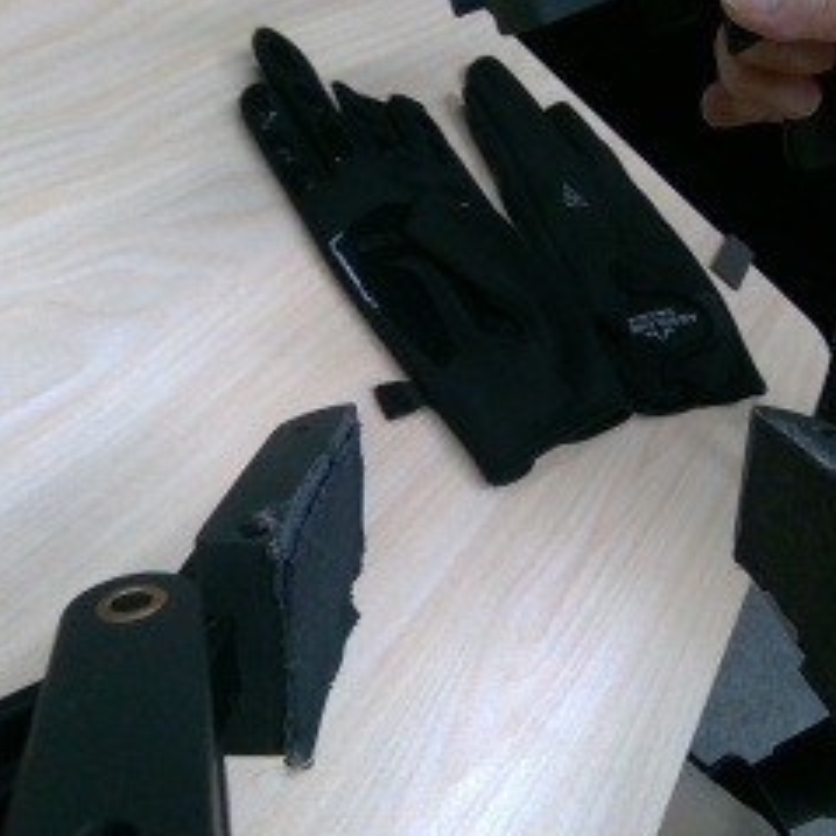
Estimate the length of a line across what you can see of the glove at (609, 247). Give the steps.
Physical size ~ 21.4 cm
Edges: (489, 61), (712, 405)
Apparent size = sqrt((712 - 489)**2 + (405 - 61)**2) = 410 px
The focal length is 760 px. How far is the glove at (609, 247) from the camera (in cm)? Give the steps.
Distance from the camera = focal length * physical size / apparent size = 760 * 21.4 / 410 = 39.7 cm
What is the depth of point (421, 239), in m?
0.305
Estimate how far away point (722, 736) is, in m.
1.104
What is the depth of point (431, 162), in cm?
33.4
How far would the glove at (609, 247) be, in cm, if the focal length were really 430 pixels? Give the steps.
Distance from the camera = focal length * physical size / apparent size = 430 * 21.4 / 410 = 22.4 cm
